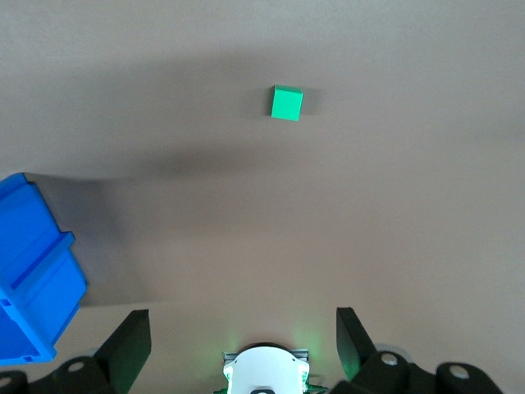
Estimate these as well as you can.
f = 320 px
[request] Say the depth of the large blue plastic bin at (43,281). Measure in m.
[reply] 0.486 metres
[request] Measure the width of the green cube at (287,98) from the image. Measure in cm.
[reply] 3.4 centimetres
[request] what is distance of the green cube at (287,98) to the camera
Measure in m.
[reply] 0.397 metres
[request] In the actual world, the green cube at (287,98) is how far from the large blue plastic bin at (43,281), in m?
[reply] 0.458 metres
